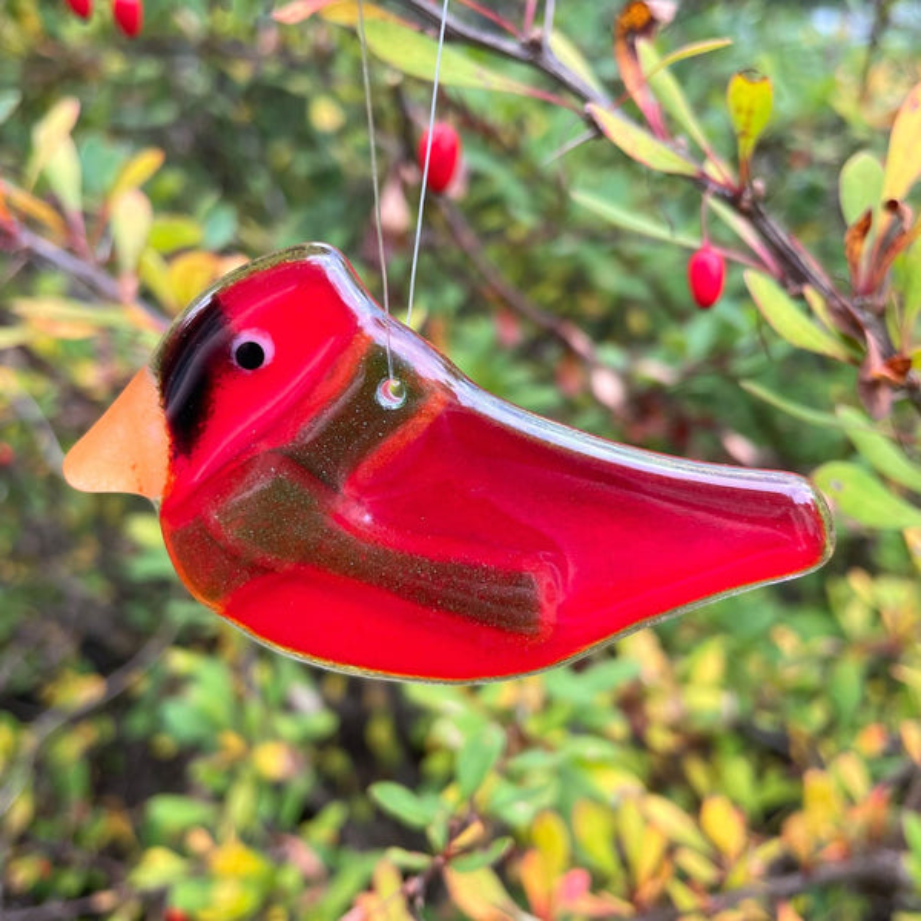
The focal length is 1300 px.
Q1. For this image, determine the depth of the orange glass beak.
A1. I'd estimate 18.8 cm.

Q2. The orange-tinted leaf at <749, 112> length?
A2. Best guess, 1.7 cm.

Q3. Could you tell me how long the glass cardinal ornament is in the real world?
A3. around 10.2 cm

